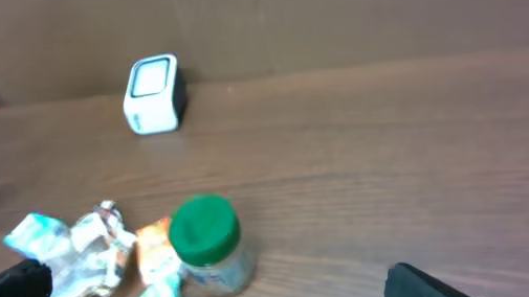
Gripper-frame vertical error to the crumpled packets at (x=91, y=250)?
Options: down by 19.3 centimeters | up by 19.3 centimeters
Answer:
down by 19.3 centimeters
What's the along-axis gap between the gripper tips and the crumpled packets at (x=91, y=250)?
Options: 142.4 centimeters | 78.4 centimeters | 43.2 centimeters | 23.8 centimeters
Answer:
23.8 centimeters
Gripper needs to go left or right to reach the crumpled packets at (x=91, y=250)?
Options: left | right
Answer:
left
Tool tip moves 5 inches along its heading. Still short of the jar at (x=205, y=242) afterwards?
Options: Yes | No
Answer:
Yes
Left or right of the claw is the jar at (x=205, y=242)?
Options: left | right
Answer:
left
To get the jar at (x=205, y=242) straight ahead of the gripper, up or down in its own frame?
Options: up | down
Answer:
down
